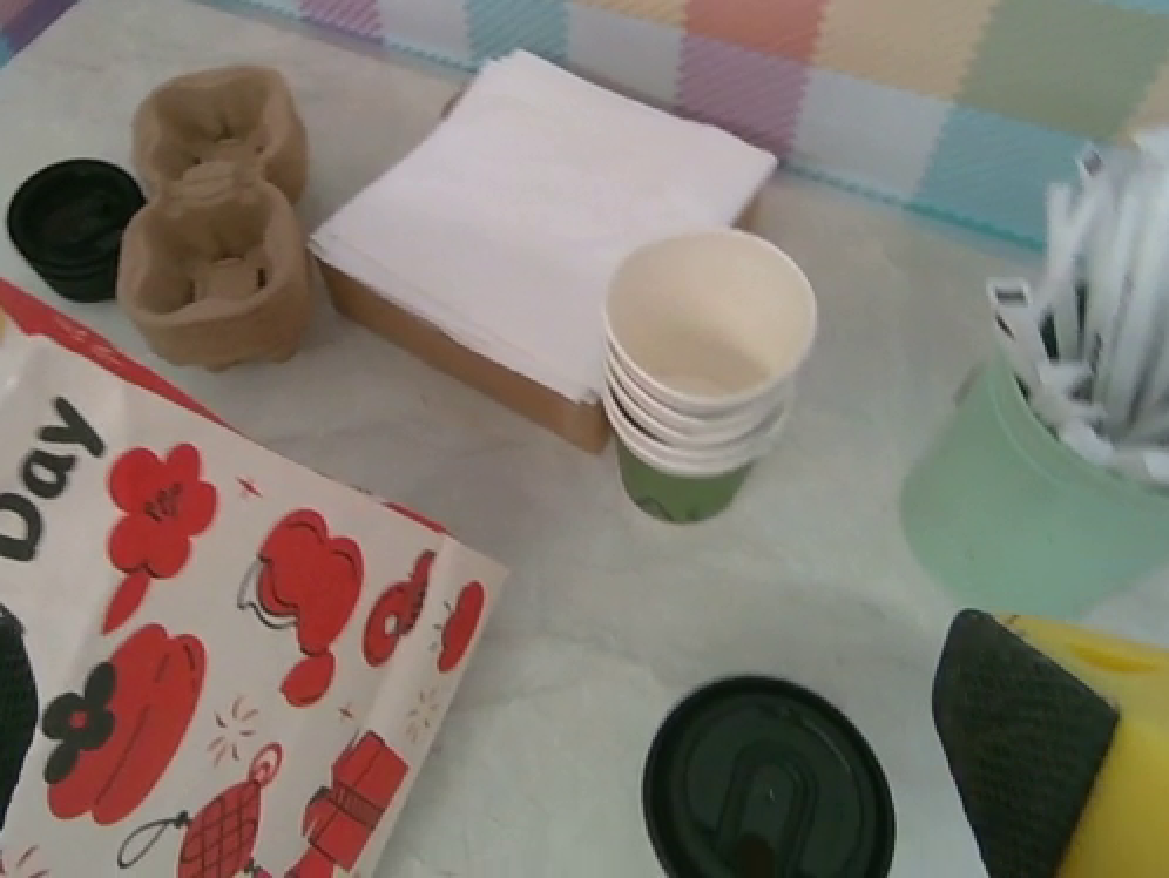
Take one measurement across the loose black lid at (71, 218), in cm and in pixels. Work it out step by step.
Physical size ≈ 9.3 cm
Edges: (49, 287), (91, 159)
Size in pixels = √((91 - 49)² + (287 - 159)²) = 135 px
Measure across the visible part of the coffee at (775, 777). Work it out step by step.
Physical size ≈ 8.6 cm
Edges: (644, 777), (883, 777)
Size in pixels = 883 - 644 = 239 px
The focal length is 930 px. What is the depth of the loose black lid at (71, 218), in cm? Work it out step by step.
Distance from the camera = focal length · physical size / size in pixels = 930 · 9.3 / 135 = 64.1 cm
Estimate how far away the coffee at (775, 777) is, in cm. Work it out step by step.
Distance from the camera = focal length · physical size / size in pixels = 930 · 8.6 / 239 = 33.5 cm
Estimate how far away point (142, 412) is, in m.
0.260
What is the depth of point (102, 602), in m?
0.252
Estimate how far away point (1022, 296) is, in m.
0.331
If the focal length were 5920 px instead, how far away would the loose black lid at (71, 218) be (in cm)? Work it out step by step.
Distance from the camera = focal length · physical size / size in pixels = 5920 · 9.3 / 135 = 407.8 cm
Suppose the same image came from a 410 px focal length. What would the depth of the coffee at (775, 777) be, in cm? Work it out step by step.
Distance from the camera = focal length · physical size / size in pixels = 410 · 8.6 / 239 = 14.8 cm
